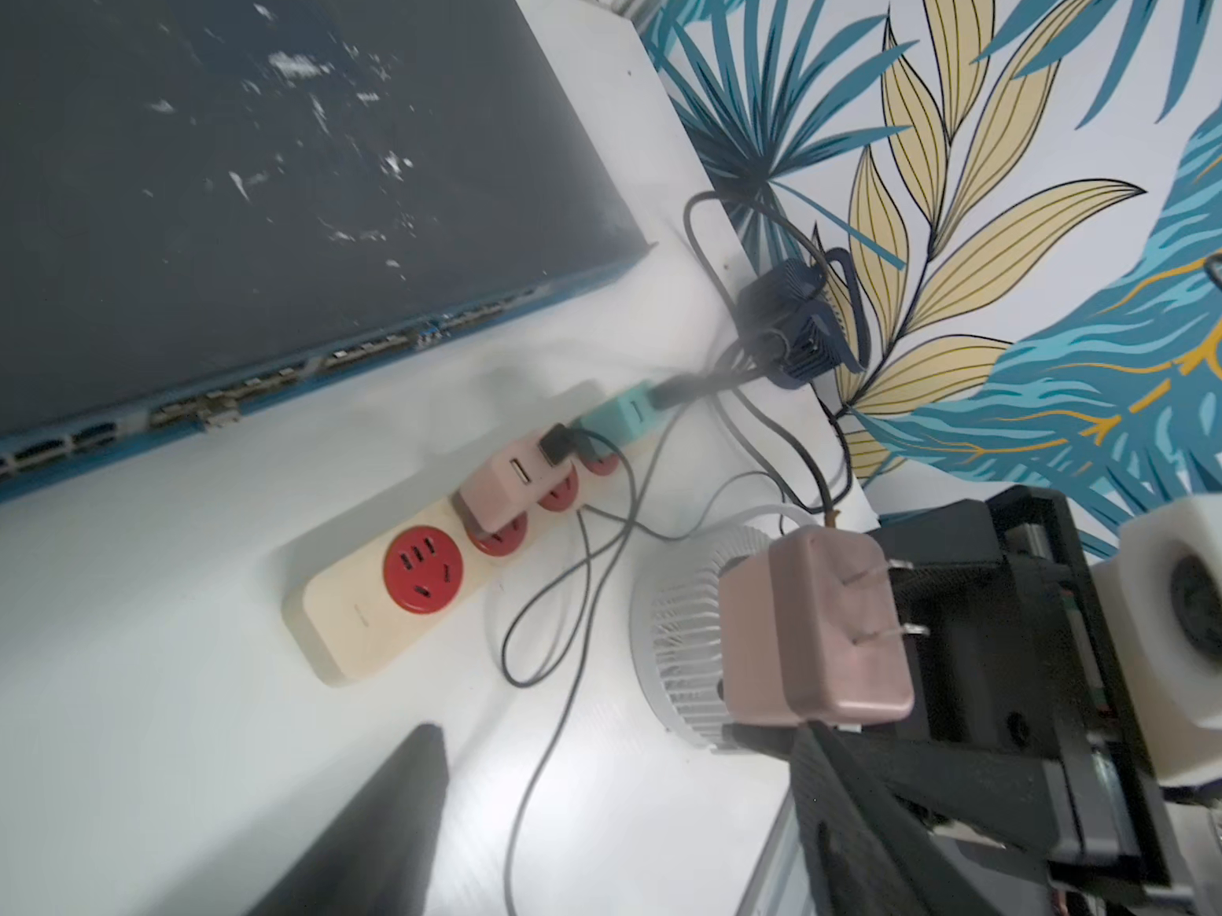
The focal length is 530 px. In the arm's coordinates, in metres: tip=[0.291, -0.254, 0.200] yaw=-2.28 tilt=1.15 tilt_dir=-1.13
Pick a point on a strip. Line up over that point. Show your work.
Strip: at (353, 628)
Where the gripper would land: (314, 753)
Error right in the picture: about -0.004 m
Error up in the picture: about 0.041 m
Picture right, in the arm's axes = (cos(yaw), sin(yaw)) = (cos(-2.28), sin(-2.28)) = (-0.651, -0.759)
Picture up, in the arm's axes = (-sin(yaw), cos(yaw)) = (0.759, -0.651)
Move = error right * picture right + error up * picture up = -0.004 * (-0.651, -0.759) + 0.041 * (0.759, -0.651) = (0.034, -0.024) m
Goal = tip + move = (0.291, -0.254) + (0.034, -0.024) = (0.325, -0.278) m
Length of the move = sqrt(0.034^2 + (-0.024)^2) = 0.042 m
Lined up before moving (within 0.02 m)? 0.042 >= 0.02, so no
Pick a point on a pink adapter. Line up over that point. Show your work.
Pink adapter: at (508, 493)
Where the gripper would land: (314, 753)
Error right in the picture: about 0.033 m
Error up in the picture: about 0.092 m
Picture right, in the arm's axes = (cos(yaw), sin(yaw)) = (cos(-2.28), sin(-2.28)) = (-0.651, -0.759)
Picture up, in the arm's axes = (-sin(yaw), cos(yaw)) = (0.759, -0.651)
Move = error right * picture right + error up * picture up = 0.033 * (-0.651, -0.759) + 0.092 * (0.759, -0.651) = (0.048, -0.085) m
Goal = tip + move = (0.291, -0.254) + (0.048, -0.085) = (0.339, -0.339) m
Length of the move = sqrt(0.048^2 + (-0.085)^2) = 0.098 m
Lined up before moving (within 0.02 m)? 0.098 >= 0.02, so no
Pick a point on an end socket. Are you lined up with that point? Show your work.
End socket: at (423, 579)
Where the gripper would land: (314, 753)
Error right in the picture: about 0.020 m
Error up in the picture: about 0.064 m
Picture right, in the arm's axes = (cos(yaw), sin(yaw)) = (cos(-2.28), sin(-2.28)) = (-0.651, -0.759)
Picture up, in the arm's axes = (-sin(yaw), cos(yaw)) = (0.759, -0.651)
Move = error right * picture right + error up * picture up = 0.020 * (-0.651, -0.759) + 0.064 * (0.759, -0.651) = (0.036, -0.057) m
Goal = tip + move = (0.291, -0.254) + (0.036, -0.057) = (0.327, -0.311) m
Length of the move = sqrt(0.036^2 + (-0.057)^2) = 0.067 m
Lined up (within 0.02 m)? 0.067 >= 0.02, so no
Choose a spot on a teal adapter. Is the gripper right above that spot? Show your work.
Teal adapter: at (623, 410)
Where the gripper would land: (314, 753)
Error right in the picture: about 0.096 m
Error up in the picture: about 0.156 m
Picture right, in the arm's axes = (cos(yaw), sin(yaw)) = (cos(-2.28), sin(-2.28)) = (-0.651, -0.759)
Picture up, in the arm's axes = (-sin(yaw), cos(yaw)) = (0.759, -0.651)
Move = error right * picture right + error up * picture up = 0.096 * (-0.651, -0.759) + 0.156 * (0.759, -0.651) = (0.056, -0.174) m
Goal = tip + move = (0.291, -0.254) + (0.056, -0.174) = (0.347, -0.428) m
Length of the move = sqrt(0.056^2 + (-0.174)^2) = 0.183 m
Lined up (within 0.02 m)? 0.183 >= 0.02, so no
